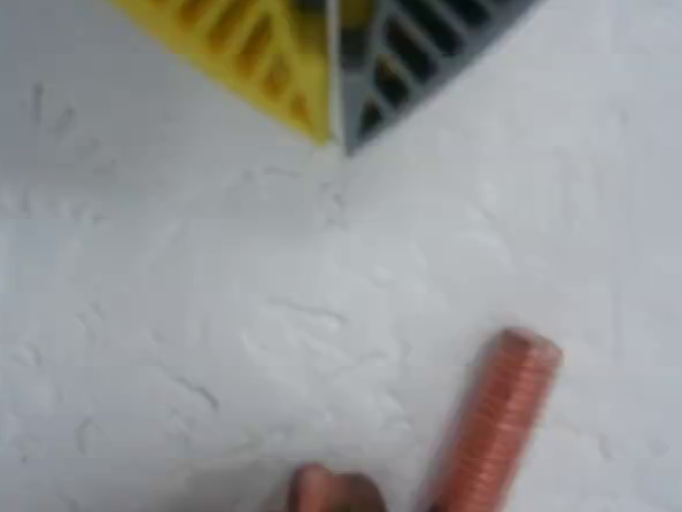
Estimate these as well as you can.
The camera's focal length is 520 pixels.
Query: What's the 3D distance the point at (x=397, y=452) to the point at (x=543, y=502), in centimetres? Format: JSON
Result: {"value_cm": 4.0}
Query: Range to the point at (x=543, y=502), in centimetres? Format: JSON
Result: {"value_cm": 14.0}
Query: distance camera the point at (x=126, y=198)
Measure in centimetres. Format: JSON
Result: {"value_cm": 12.8}
Query: How far does the camera sit from the point at (x=397, y=452), in centimetres? Format: JSON
Result: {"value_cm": 13.8}
